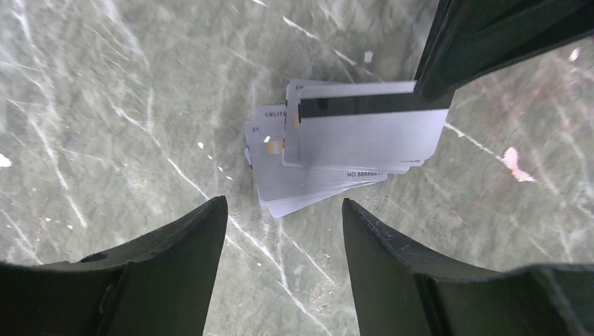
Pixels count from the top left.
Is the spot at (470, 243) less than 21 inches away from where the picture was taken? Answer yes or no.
Yes
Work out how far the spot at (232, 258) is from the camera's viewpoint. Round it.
About 22 centimeters from the camera.
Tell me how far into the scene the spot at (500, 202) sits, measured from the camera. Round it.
Close to 22 centimeters.
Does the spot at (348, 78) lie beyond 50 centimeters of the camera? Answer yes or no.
No
